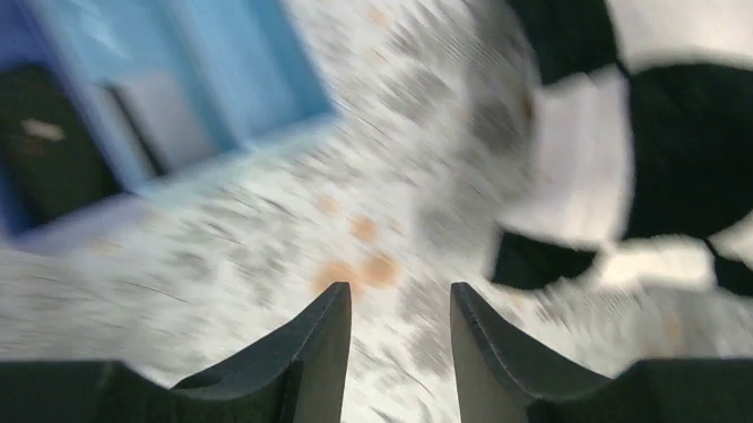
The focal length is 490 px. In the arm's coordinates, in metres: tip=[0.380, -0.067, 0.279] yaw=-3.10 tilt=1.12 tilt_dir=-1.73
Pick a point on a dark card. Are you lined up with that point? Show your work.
Dark card: at (34, 152)
Going straight down, the gripper lands at: (280, 311)
Offset right in the image ≈ -0.173 m
Offset up in the image ≈ 0.103 m
Image right, in the arm's axes = (cos(yaw), sin(yaw)) = (cos(-3.10), sin(-3.10)) = (-0.999, -0.042)
Image up, in the arm's axes = (-sin(yaw), cos(yaw)) = (0.042, -0.999)
Move = offset right × image right + offset up × image up = -0.173 × (-0.999, -0.042) + 0.103 × (0.042, -0.999) = (0.177, -0.096) m
Target = tip + move = (0.380, -0.067) + (0.177, -0.096) = (0.557, -0.163) m
Distance to move = √(0.177² + (-0.096)²) = 0.201 m
Lined up (within 0.02 m)? 0.201 ≥ 0.02, so no
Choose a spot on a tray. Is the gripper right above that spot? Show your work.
Tray: at (267, 50)
Going straight down, the gripper lands at: (280, 311)
Offset right in the image ≈ -0.026 m
Offset up in the image ≈ 0.216 m
Image right, in the arm's axes = (cos(yaw), sin(yaw)) = (cos(-3.10), sin(-3.10)) = (-0.999, -0.042)
Image up, in the arm's axes = (-sin(yaw), cos(yaw)) = (0.042, -0.999)
Move = offset right × image right + offset up × image up = -0.026 × (-0.999, -0.042) + 0.216 × (0.042, -0.999) = (0.035, -0.215) m
Target = tip + move = (0.380, -0.067) + (0.035, -0.215) = (0.415, -0.282) m
Distance to move = √(0.035² + (-0.215)²) = 0.218 m
Lined up (within 0.02 m)? 0.218 ≥ 0.02, so no
